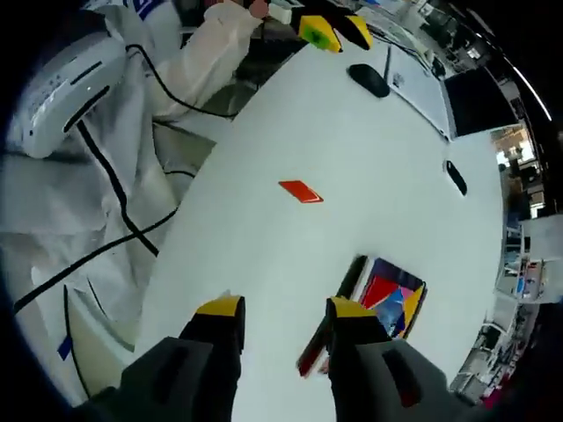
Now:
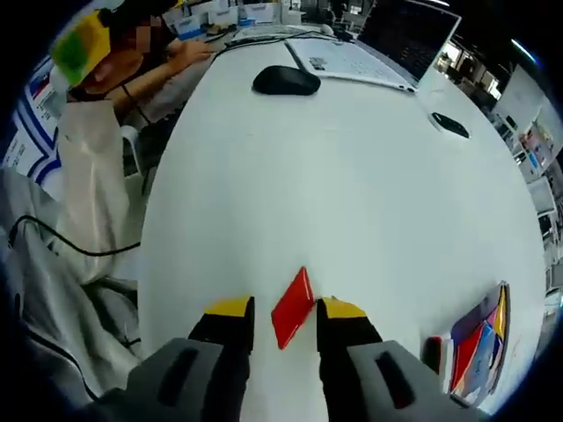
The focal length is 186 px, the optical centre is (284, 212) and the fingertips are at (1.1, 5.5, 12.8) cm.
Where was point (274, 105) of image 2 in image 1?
[352, 90]
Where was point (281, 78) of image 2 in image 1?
[367, 75]
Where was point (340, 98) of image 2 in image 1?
[394, 113]
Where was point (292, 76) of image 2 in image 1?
[374, 78]
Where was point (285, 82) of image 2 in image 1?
[368, 79]
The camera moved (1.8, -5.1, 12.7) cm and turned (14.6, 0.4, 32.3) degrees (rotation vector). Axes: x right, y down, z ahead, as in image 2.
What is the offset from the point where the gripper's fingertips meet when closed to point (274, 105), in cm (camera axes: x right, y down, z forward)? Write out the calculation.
In image 1: (352, 90)
Lens distortion: too large to triangulate
Depth ≈ 22.0 cm
Right of the camera ≈ -1.4 cm
Down from the camera ≈ -14.3 cm
Offset = (right, down, depth) - fingertips = (-1.4, -14.3, 22.0) - (1.1, 5.5, 12.8) = (-2.5, -19.8, 9.2) cm
Between the fingers? no
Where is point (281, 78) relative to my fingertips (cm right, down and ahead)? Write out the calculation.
In image 1: (367, 75)
Lens distortion: too large to triangulate
Depth ≈ 21.7 cm
Right of the camera ≈ -0.5 cm
Down from the camera ≈ -19.3 cm
Offset = (right, down, depth) - fingertips = (-0.5, -19.3, 21.7) - (1.1, 5.5, 12.8) = (-1.6, -24.8, 8.9) cm
Between the fingers? no
